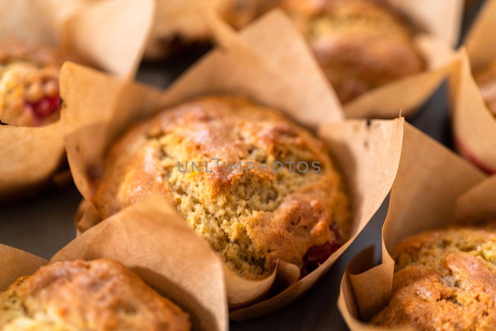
the muffin near <233, 181> camera distance (centimetres):
17.0
the spot at pixel <182, 90> vs the red cranberry piece near <320, 253> closest:
red cranberry piece near <320, 253>
the spot at pixel <336, 210> depth value (centimetres):
18.2
direct distance the red cranberry piece near <320, 253>–the muffin near <233, 181> (centimetres):
3.0
the spot at pixel <276, 90> depth (centimetres):
21.1
